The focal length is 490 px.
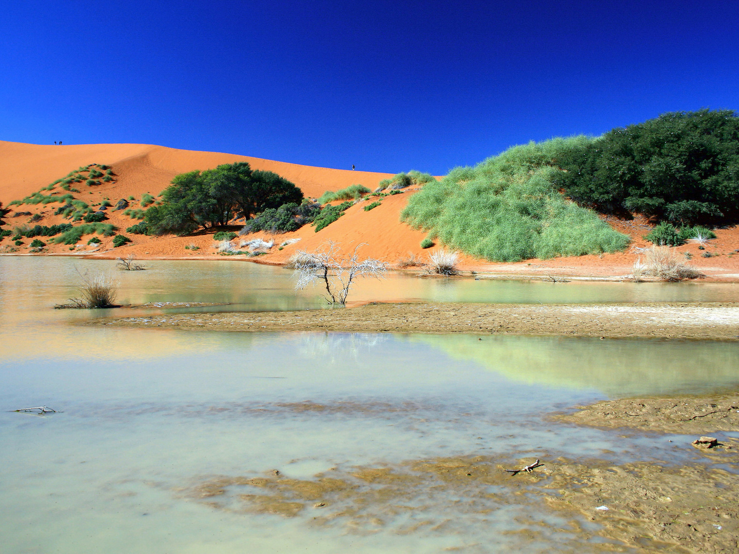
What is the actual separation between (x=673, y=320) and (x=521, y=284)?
7884 millimetres

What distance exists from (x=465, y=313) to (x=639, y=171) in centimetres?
2131

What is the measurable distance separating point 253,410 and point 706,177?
95.0 feet

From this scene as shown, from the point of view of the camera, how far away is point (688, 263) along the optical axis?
19.3 meters

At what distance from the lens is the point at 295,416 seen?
445 centimetres

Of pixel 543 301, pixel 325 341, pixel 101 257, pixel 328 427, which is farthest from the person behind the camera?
pixel 101 257

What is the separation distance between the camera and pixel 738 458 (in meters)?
3.47

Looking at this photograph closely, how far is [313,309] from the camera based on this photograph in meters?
11.2

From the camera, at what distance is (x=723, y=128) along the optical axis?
26838mm

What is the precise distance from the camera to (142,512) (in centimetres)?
283

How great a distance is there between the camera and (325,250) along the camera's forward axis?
29.1 meters

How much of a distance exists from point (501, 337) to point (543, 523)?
218 inches

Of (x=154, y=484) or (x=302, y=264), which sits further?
(x=302, y=264)

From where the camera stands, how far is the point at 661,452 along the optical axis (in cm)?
361

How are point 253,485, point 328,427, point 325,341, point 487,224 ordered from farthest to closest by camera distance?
point 487,224, point 325,341, point 328,427, point 253,485

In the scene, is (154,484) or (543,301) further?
(543,301)

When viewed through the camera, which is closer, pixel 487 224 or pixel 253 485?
pixel 253 485

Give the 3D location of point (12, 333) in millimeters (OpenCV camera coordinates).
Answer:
(-5993, 950, 8198)

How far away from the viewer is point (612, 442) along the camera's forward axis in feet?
12.4

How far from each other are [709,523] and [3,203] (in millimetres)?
70212

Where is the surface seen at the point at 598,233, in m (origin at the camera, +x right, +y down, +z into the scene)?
(11.14, -2.11, 23.64)

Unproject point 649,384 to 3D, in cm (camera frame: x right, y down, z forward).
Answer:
(313, 120, 542)

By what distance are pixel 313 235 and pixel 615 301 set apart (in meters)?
23.5
